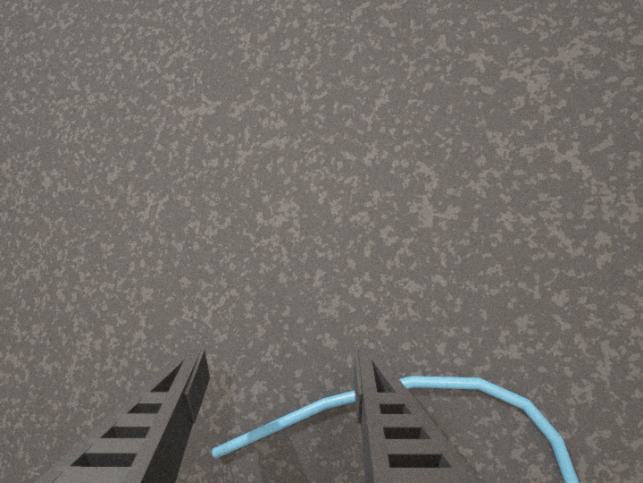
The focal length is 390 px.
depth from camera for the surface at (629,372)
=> 10.8 cm
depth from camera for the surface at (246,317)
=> 13.5 cm
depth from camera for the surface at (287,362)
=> 13.0 cm
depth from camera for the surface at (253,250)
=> 13.8 cm
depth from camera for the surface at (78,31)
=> 17.3 cm
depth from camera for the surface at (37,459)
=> 14.5 cm
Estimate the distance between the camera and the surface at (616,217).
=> 11.4 cm
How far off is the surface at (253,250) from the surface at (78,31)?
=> 13.2 cm
